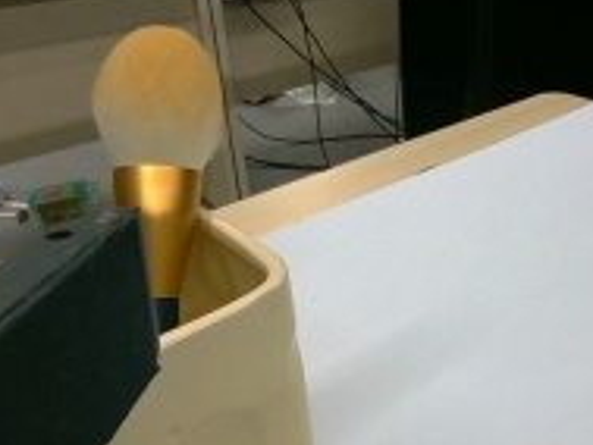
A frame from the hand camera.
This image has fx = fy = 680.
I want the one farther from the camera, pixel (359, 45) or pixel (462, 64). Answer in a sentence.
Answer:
Pixel (359, 45) is the more distant one.
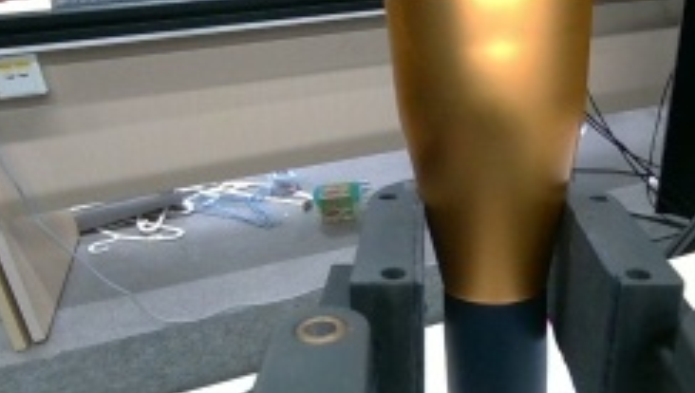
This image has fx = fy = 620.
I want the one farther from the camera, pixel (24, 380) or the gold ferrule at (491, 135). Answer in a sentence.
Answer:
Pixel (24, 380) is the more distant one.
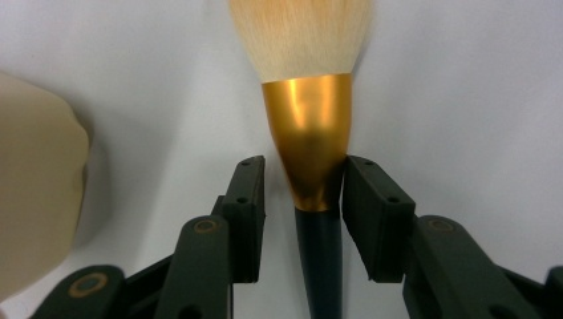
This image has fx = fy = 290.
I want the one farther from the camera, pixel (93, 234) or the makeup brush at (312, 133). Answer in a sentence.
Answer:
Pixel (93, 234) is the more distant one.
